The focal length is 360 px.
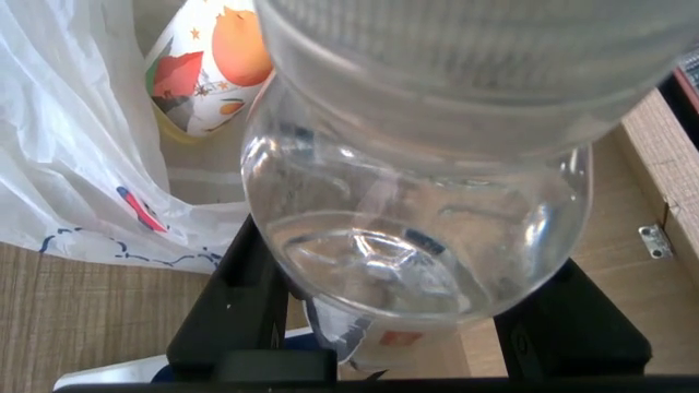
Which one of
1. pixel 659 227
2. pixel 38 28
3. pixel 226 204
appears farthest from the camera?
pixel 659 227

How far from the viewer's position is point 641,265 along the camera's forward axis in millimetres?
271

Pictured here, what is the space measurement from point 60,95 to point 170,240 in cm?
7.9

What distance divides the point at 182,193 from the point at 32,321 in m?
0.10

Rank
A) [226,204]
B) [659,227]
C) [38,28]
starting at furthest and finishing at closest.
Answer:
[659,227] > [226,204] > [38,28]

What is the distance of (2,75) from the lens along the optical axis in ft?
0.50

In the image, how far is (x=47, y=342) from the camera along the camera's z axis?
15.6 cm

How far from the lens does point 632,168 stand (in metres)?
0.25

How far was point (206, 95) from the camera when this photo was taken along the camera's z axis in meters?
0.21

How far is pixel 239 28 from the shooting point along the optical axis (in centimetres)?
18.3

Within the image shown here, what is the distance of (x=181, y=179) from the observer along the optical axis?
9.18 inches

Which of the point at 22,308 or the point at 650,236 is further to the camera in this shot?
the point at 650,236

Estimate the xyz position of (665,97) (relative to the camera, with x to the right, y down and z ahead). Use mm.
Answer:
(206, -63, 233)

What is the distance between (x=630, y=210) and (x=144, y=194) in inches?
12.68

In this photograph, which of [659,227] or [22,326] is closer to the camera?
[22,326]

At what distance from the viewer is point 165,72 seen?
0.21 meters

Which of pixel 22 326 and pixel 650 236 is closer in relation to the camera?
pixel 22 326

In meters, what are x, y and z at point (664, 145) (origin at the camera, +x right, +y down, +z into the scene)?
(0.200, -0.031, 0.227)

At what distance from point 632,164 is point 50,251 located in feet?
1.15

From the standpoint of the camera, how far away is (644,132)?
0.770 feet

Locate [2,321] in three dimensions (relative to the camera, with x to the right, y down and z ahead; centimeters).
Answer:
(-14.7, 5.4, 14.9)

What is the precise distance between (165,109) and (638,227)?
34.3 cm
